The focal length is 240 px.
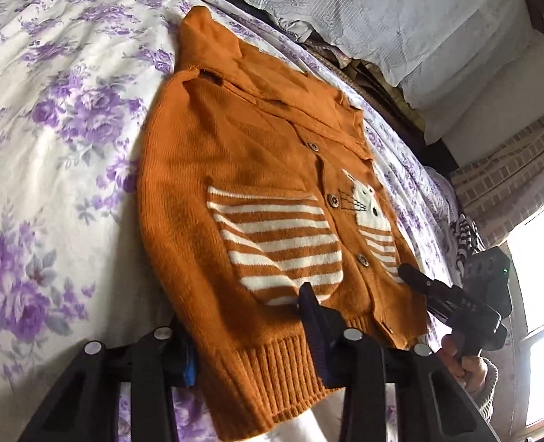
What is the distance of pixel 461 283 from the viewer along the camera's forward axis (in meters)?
0.448

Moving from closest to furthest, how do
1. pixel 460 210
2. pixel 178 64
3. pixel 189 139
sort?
1. pixel 189 139
2. pixel 178 64
3. pixel 460 210

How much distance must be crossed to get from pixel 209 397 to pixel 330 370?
4.6 cm

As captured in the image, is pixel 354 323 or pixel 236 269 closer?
pixel 236 269

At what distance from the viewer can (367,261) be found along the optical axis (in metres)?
0.176

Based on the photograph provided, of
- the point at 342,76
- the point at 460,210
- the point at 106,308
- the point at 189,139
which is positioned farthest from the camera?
the point at 460,210

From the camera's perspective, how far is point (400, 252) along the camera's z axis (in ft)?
0.837

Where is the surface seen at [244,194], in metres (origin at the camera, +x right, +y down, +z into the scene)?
(-0.016, -0.016, 0.138)

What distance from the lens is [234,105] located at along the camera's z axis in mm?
176

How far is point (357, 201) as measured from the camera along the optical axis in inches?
8.83

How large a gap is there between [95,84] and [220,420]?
179 mm

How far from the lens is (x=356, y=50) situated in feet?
1.634

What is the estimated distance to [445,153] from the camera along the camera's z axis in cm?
83.7

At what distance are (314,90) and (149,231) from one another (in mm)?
294

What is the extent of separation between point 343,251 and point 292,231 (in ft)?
0.143

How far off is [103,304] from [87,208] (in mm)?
37

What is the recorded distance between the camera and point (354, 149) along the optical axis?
299 millimetres

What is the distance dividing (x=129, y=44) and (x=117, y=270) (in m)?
0.183

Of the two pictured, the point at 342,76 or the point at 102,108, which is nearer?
the point at 102,108

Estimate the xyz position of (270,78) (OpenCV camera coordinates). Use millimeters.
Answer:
(0, -161, 236)

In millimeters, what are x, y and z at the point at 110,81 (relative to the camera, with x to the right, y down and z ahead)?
(-96, -87, 102)

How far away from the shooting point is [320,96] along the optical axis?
0.293 meters

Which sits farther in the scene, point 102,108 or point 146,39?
point 146,39
